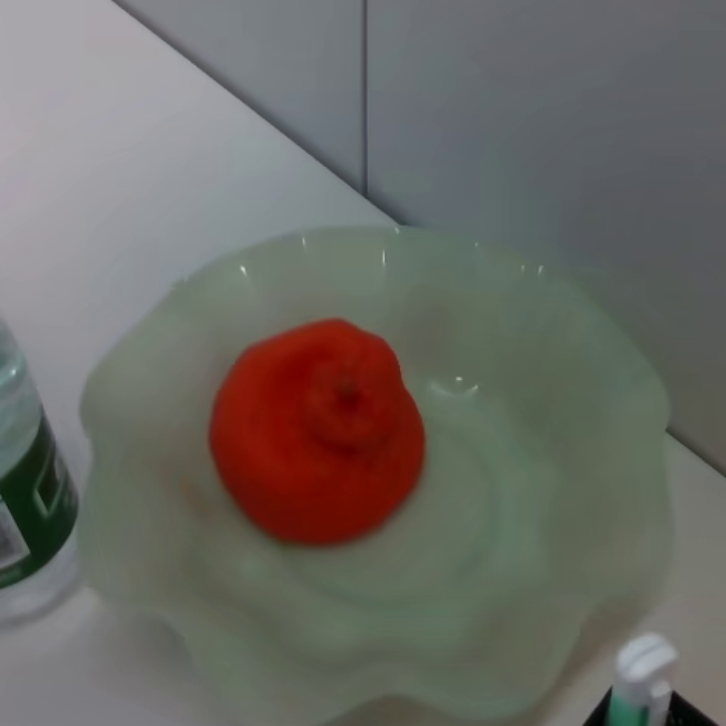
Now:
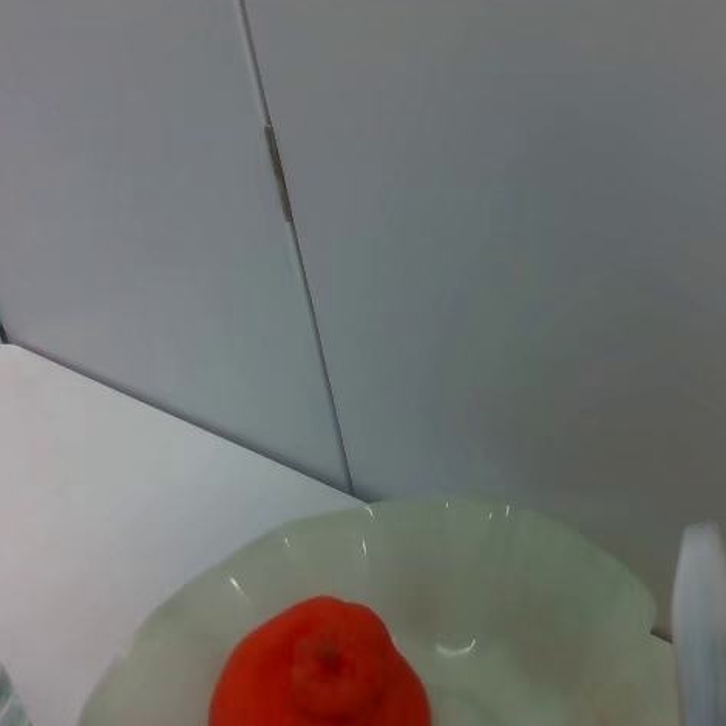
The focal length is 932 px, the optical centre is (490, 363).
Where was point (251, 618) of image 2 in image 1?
[259, 317]
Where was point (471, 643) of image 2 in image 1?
[472, 388]
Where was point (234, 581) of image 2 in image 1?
[244, 272]
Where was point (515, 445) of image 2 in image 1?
[563, 205]
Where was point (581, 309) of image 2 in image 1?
[693, 90]
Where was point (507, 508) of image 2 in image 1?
[539, 270]
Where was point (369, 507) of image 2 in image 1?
[395, 226]
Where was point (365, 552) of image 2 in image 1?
[383, 275]
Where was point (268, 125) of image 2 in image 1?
out of view
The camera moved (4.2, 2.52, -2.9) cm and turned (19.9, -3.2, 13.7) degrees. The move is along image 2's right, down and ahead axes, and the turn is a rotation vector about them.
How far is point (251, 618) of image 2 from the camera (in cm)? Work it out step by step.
In image 1: (259, 317)
Lens distortion: small
With the camera's turn undone = (259, 317) rotated by (-19.9, 3.2, -13.7) degrees = (338, 698)
Parallax in x = 338 - 251 = 87 px
Pixels from centre = 338 - 490 = -152 px
Depth = (focal length * move right - pixels from centre * move ahead) / parallax = (932 * 4.2 - (-152) * (-2.9)) / 87 = (3914.4 - 440.8) / 87 = 3473.6 / 87 = 39.9 cm
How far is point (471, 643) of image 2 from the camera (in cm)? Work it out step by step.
In image 1: (472, 388)
Lens distortion: small
With the camera's turn undone = (472, 388) rotated by (-19.9, 3.2, -13.7) degrees = (572, 723)
Parallax in x = 572 - 471 = 101 px
Pixels from centre = 572 - 490 = 82 px
Depth = (focal length * move right - pixels from centre * move ahead) / parallax = (932 * 4.2 - 82 * (-2.9)) / 101 = (3914.4 - (-237.8)) / 101 = 4152.2 / 101 = 41.1 cm
